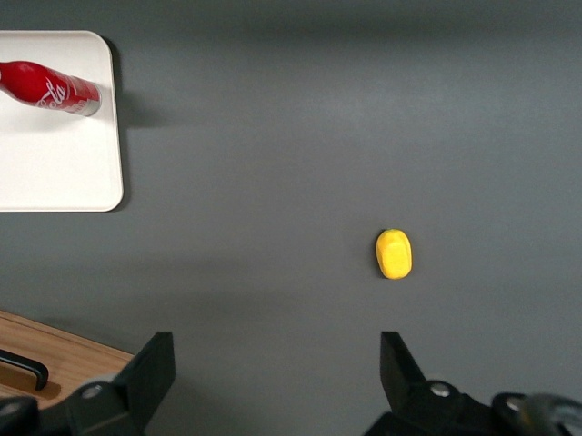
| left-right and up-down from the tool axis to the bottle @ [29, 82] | Left 297 mm; up 177 mm. |
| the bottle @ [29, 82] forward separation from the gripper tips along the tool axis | 267 mm. |
